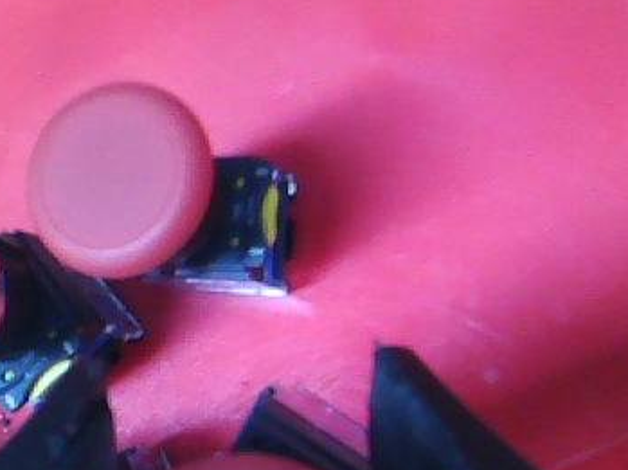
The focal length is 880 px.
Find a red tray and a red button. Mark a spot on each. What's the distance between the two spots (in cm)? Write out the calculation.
Red tray: at (504, 4), depth: about 23.0 cm
Red button: at (121, 173), depth: about 16.7 cm
Gap across the image: about 10.1 cm
Depth gap = 23.0 - 16.7 = 6.3 cm
Total distance = sqrt(gap across the image^2 + depth gap^2) = sqrt(10.1^2 + 6.3^2) = 11.9 cm
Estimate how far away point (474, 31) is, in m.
0.231
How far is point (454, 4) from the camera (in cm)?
23.5
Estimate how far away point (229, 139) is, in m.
0.244
